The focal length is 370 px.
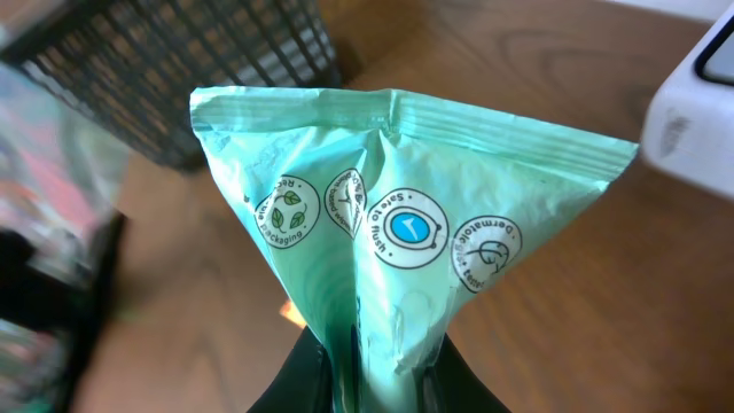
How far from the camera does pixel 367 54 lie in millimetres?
622

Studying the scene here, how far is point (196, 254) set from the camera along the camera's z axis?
0.468 metres

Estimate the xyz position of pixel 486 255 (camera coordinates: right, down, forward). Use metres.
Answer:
(0.022, 0.009, 0.067)

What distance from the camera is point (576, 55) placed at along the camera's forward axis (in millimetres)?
389

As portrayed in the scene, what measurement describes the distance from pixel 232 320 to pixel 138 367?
12.0 centimetres

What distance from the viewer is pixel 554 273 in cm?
25.7

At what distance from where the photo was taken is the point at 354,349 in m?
0.075

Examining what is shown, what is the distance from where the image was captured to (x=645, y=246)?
24.2 cm

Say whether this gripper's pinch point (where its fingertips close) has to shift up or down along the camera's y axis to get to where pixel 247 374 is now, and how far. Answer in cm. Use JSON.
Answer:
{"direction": "down", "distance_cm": 11.1}

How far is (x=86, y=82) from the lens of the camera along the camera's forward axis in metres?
0.473

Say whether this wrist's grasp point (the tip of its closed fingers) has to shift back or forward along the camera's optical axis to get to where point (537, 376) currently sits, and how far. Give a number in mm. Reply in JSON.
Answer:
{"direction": "forward", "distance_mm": 128}

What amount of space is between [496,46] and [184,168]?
0.505m

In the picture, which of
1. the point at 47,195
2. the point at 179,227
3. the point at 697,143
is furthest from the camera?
the point at 47,195

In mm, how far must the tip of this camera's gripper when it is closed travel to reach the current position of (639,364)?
197

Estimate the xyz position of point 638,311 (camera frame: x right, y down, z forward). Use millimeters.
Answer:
(165, 64, 221)

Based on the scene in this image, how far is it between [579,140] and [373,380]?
0.193 feet

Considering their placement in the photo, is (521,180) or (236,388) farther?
(236,388)

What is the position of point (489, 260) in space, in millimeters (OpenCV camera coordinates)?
(23, 10, 68)

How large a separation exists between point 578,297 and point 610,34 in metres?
0.303

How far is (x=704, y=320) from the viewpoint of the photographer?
20.5cm

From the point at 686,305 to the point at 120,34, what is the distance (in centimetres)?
59.6

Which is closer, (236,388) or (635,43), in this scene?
(236,388)

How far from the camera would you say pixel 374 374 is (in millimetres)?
69

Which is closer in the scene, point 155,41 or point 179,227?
point 155,41

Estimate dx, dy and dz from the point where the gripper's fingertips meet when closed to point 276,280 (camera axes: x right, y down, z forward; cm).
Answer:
(-8.7, 4.1, 28.0)

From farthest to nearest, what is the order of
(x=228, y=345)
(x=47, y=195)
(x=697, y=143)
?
(x=47, y=195) > (x=228, y=345) > (x=697, y=143)

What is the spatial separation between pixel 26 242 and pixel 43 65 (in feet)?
0.704
